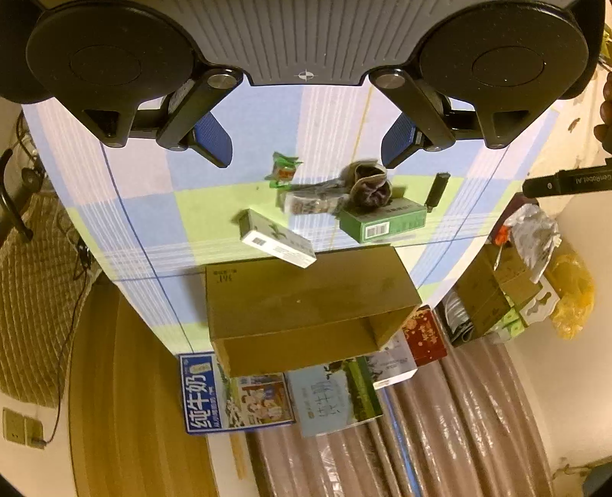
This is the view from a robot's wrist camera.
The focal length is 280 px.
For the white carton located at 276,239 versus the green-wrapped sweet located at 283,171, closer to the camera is the green-wrapped sweet.
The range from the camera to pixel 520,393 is 1325 mm.
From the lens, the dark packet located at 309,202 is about 353 mm away.
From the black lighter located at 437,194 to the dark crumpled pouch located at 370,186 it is 160 mm.
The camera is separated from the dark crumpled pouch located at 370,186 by 338 mm.
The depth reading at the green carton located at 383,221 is 351 mm.
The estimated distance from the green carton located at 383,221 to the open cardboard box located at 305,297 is 158 mm.
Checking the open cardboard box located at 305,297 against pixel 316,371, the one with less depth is the open cardboard box located at 305,297.
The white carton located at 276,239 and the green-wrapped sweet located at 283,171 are 97 mm apart.
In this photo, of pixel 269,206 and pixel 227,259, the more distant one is pixel 227,259.
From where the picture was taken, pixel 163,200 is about 321 mm away.
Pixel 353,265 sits 464 mm from the camera.
